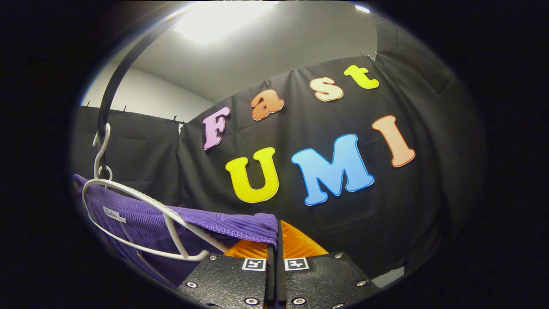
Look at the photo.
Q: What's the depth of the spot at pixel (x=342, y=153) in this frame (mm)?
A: 587 mm
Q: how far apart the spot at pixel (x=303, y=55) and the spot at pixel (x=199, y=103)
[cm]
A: 221.5 cm
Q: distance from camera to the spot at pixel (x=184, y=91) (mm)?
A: 1923 mm
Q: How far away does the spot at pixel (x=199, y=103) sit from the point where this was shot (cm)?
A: 229.4 cm
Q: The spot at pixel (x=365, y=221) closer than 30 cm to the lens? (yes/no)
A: No
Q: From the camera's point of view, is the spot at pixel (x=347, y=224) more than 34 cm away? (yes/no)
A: Yes
